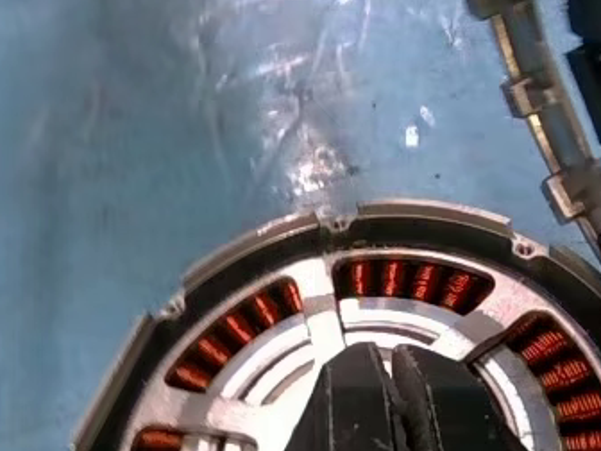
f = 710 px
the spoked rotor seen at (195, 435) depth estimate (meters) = 0.112
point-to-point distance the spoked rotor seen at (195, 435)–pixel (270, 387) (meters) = 0.015
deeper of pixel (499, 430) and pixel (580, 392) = pixel (580, 392)
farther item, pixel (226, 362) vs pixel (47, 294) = pixel (47, 294)
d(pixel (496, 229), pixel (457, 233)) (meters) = 0.007
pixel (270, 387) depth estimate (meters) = 0.116
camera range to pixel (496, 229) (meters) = 0.119
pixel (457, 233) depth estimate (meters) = 0.122
